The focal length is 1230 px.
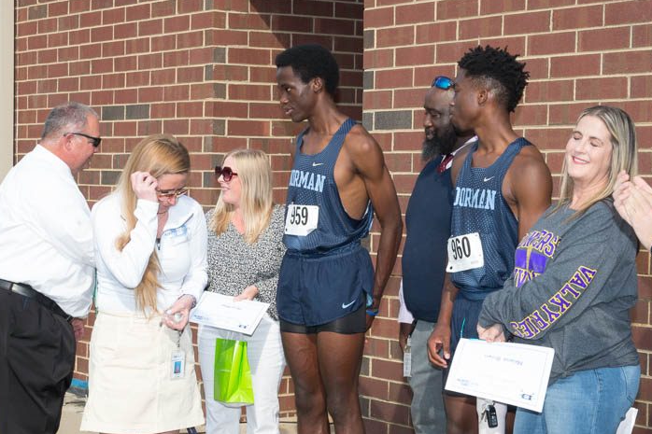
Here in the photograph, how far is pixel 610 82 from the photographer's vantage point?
5904 mm

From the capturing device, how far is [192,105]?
8559 millimetres

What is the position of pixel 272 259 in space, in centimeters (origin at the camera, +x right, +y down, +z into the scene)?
(-26, 20, 598)

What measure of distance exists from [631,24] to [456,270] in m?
1.72

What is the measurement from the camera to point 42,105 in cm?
1008

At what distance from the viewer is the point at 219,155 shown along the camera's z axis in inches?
330

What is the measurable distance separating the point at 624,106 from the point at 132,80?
4.40 metres

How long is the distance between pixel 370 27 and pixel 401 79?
425mm

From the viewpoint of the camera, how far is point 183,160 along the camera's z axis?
465cm

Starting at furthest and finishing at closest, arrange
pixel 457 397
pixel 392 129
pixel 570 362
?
pixel 392 129
pixel 457 397
pixel 570 362

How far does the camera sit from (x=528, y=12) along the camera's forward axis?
248 inches

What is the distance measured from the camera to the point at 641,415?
231 inches

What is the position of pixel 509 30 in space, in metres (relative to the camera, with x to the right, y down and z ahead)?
(0.95, -0.97, 6.39)

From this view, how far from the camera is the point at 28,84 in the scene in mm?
10262

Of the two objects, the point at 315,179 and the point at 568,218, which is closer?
the point at 568,218

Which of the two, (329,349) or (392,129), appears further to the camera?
(392,129)

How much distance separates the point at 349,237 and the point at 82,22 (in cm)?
482

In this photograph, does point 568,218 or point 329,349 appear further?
point 329,349

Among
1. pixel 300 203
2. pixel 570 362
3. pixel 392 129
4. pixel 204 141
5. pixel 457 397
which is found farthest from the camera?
pixel 204 141

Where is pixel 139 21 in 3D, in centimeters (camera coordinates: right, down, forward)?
(-138, -145, 908)

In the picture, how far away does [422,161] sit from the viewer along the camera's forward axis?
6.24 meters

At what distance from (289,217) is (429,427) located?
1.16 meters

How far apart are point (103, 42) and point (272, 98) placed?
164 cm
